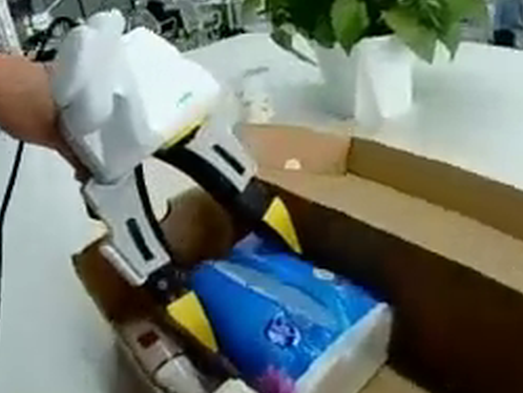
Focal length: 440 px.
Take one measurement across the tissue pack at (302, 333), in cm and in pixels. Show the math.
Actual span ≈ 12.8 cm
Edges: (207, 262), (365, 381)
Apparent span = √((365 - 207)² + (381 - 262)²) = 198 px
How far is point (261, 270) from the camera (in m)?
0.289
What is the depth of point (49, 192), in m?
0.682
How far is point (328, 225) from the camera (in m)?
0.291
